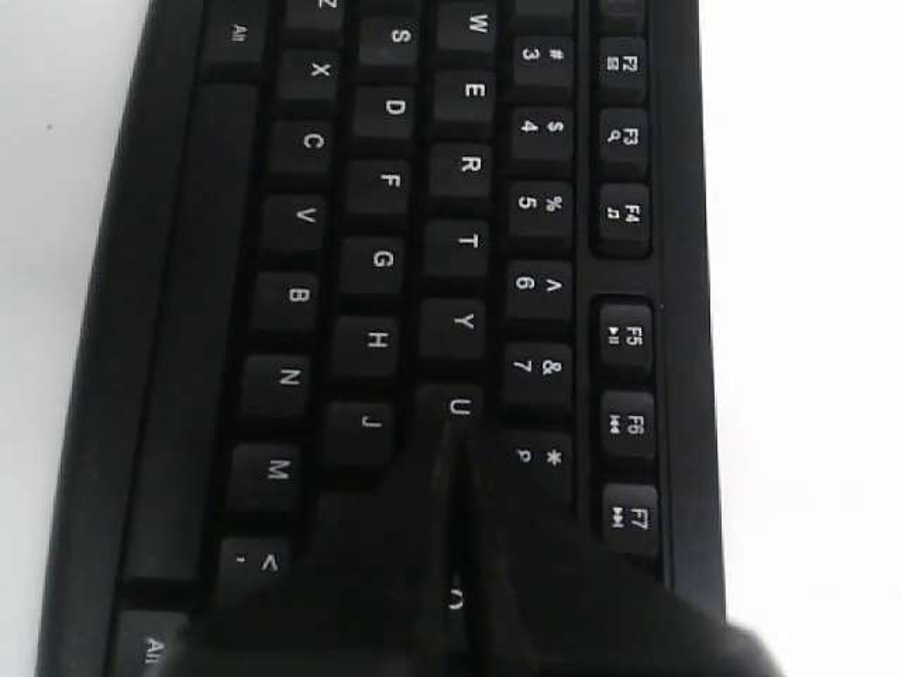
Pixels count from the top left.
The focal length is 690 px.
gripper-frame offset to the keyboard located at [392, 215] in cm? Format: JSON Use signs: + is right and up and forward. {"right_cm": -1.4, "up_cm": 3.8, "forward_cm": 5.8}
